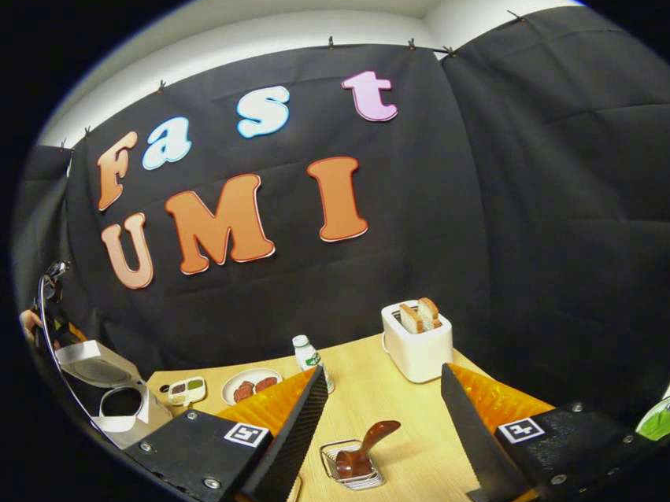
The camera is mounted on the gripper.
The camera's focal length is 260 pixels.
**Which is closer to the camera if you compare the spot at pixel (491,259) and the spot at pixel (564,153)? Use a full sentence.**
In the comparison between the spot at pixel (491,259) and the spot at pixel (564,153), the closer to the camera is the spot at pixel (564,153).

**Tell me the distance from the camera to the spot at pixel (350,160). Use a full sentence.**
The spot at pixel (350,160) appears at a camera distance of 79.3 centimetres.

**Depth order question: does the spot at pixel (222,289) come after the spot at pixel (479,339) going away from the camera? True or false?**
false

